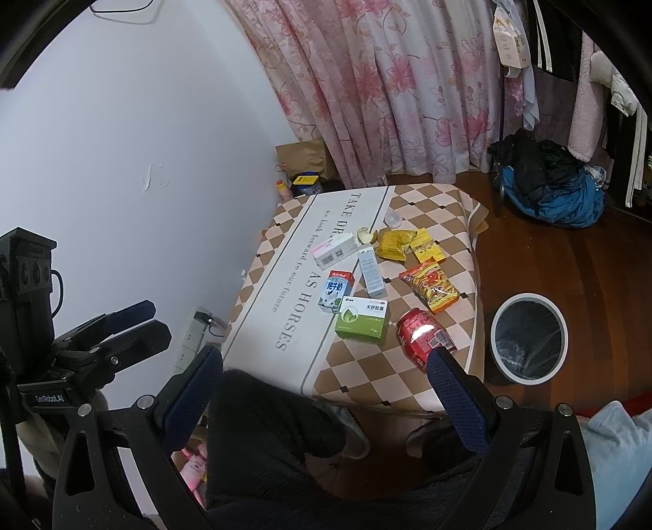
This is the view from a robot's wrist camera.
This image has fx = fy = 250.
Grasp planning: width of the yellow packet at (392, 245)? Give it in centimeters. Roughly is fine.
6 centimeters
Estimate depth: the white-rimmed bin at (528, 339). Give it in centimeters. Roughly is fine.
58 centimeters
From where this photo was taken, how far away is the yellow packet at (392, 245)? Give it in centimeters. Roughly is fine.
51 centimeters
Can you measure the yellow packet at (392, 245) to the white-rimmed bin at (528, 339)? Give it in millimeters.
576 millimeters
